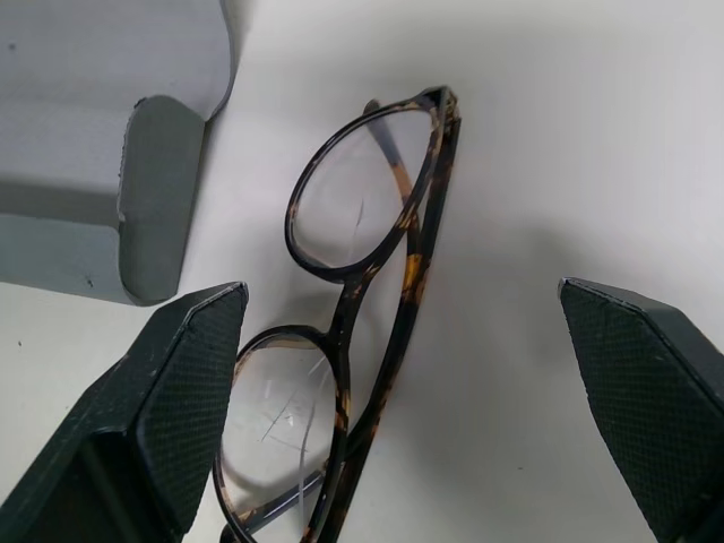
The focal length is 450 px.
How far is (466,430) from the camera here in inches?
4.47

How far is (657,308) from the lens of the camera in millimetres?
74

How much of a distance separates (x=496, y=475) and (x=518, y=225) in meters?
0.065

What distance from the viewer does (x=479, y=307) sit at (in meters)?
0.121

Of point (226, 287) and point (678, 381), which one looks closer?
point (678, 381)

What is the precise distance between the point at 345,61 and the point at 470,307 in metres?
0.090

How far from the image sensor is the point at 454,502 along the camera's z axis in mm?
109

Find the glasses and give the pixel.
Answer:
(364, 306)

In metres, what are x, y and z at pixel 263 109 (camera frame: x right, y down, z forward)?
(-0.031, -0.054, 0.149)

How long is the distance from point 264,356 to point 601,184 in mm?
107

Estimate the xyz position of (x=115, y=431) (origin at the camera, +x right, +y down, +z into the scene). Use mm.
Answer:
(-30, 20, 56)

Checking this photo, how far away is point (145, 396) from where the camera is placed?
6.0 centimetres

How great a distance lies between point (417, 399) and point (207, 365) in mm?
62

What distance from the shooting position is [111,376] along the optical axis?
2.46 inches

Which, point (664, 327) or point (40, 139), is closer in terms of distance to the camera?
point (664, 327)

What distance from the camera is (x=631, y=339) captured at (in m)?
0.074

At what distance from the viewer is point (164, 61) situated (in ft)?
0.528

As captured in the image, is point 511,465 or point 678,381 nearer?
point 678,381
